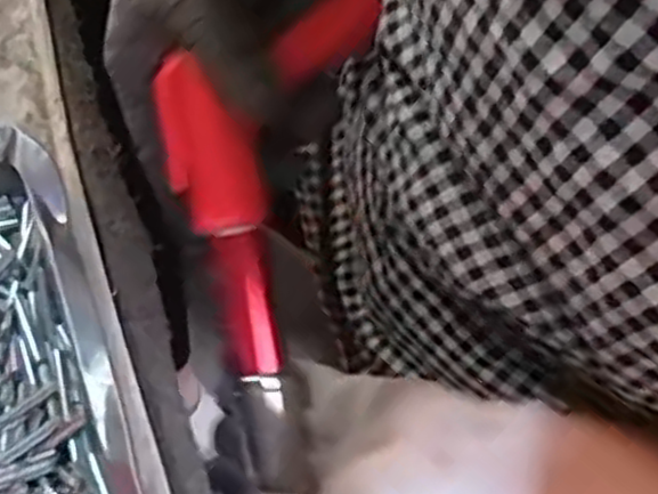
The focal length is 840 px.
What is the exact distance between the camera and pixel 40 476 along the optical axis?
0.940 feet

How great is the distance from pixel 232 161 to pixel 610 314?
0.150 metres

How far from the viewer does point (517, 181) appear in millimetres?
271

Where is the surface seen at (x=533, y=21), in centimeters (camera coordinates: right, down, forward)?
(5.0, -5.5, 23.1)

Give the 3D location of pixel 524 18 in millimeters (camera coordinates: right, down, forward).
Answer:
(48, -57, 233)

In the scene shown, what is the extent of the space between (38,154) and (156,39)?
0.215 feet

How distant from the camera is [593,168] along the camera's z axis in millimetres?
239

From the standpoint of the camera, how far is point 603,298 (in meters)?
0.260

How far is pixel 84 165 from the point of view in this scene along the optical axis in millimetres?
339

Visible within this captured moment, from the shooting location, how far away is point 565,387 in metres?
0.372

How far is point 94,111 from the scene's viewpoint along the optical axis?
0.356m

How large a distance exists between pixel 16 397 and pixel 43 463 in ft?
0.093

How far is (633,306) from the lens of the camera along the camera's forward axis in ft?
0.823

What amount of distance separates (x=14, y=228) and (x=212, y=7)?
0.112 meters

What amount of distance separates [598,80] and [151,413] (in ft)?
0.609

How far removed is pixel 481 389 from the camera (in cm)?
39.2

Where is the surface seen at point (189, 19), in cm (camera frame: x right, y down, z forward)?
(-5.2, -8.1, 31.3)
